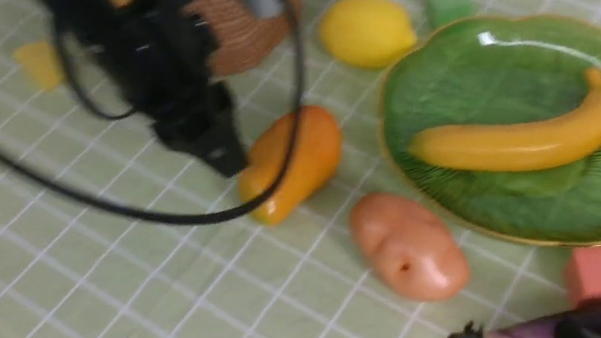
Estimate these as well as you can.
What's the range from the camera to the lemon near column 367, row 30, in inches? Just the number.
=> 25.0
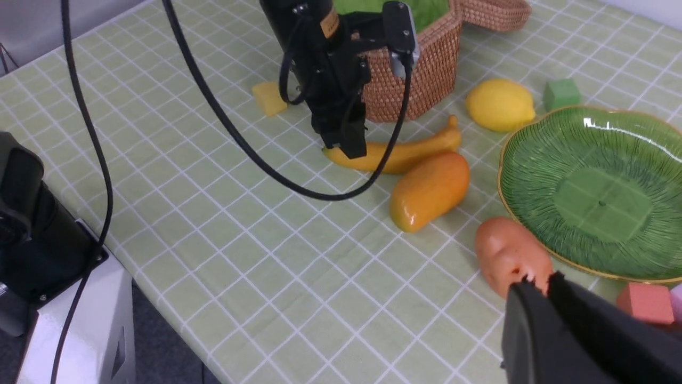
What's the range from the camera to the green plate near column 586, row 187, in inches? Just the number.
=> 23.3
